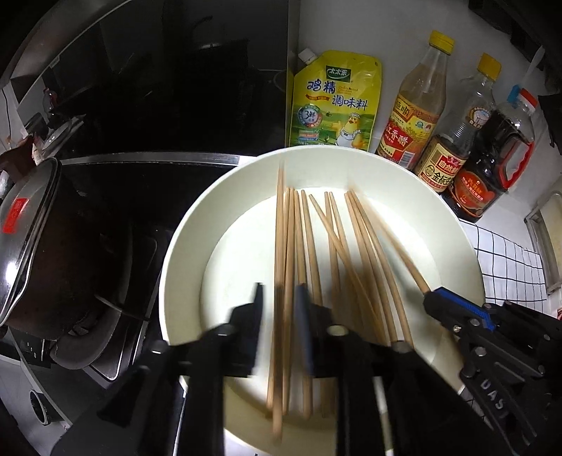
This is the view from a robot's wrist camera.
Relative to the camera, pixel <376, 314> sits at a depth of 7.0 inches.
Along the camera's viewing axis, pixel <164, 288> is 5.3 inches out.
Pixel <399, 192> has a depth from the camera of 8.6 inches.
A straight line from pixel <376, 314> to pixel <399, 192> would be 5.5 inches long.
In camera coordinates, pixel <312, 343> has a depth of 2.9 inches.
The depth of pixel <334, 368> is 2.6 inches.
